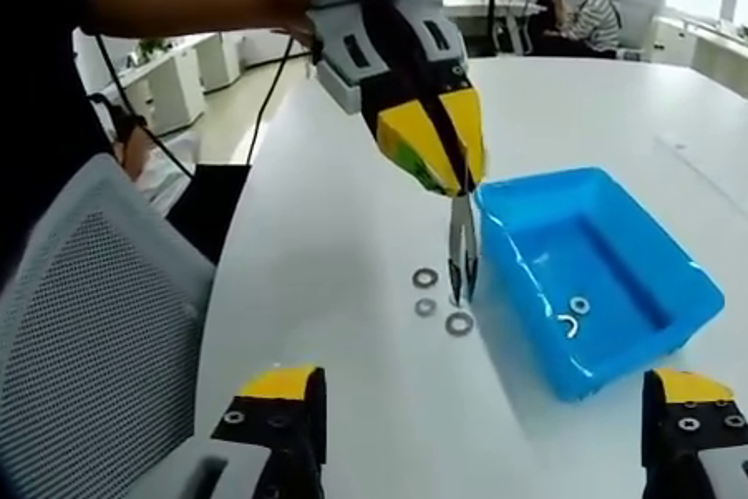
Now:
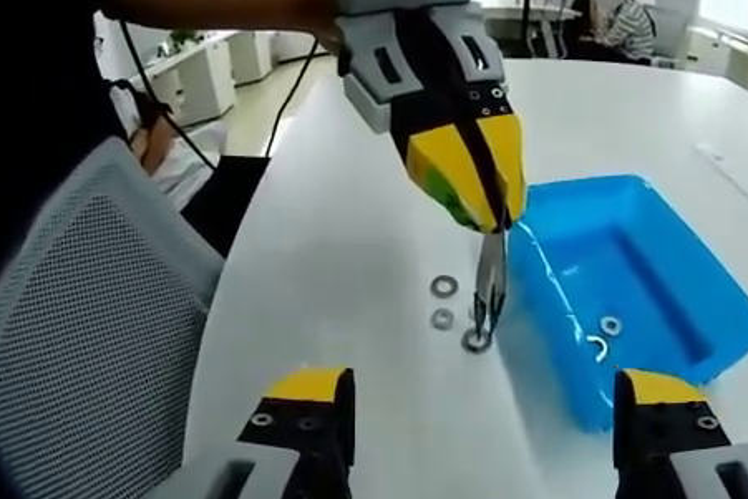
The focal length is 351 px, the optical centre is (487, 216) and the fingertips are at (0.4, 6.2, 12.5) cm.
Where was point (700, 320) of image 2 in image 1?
[662, 296]
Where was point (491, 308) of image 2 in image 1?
[466, 274]
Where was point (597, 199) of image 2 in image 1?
[563, 191]
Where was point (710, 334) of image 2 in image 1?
[672, 307]
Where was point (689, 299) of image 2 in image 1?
[651, 278]
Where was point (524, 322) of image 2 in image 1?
[500, 303]
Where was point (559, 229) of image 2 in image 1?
[529, 221]
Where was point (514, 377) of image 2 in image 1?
[496, 356]
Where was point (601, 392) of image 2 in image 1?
[572, 360]
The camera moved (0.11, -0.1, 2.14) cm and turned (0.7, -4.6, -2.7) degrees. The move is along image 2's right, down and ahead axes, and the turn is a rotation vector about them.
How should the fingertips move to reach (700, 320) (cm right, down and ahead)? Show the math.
Same point in image 1: (662, 296)
Lens distortion: too large to triangulate
Estimated depth: about 20.4 cm
Right of the camera: about 14.8 cm
Down from the camera: about 7.2 cm
From the fingertips = (right, down, depth) - fingertips = (14.8, 7.2, 20.4) - (0.4, 6.2, 12.5) = (14.4, 1.0, 7.9) cm
Between the fingers? no
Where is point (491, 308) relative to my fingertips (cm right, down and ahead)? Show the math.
Same point in image 1: (466, 274)
Lens distortion: too large to triangulate
Estimated depth: about 18.1 cm
Right of the camera: about 0.2 cm
Down from the camera: about 4.9 cm
From the fingertips = (right, down, depth) - fingertips = (0.2, 4.9, 18.1) - (0.4, 6.2, 12.5) = (-0.2, -1.3, 5.6) cm
Between the fingers? no
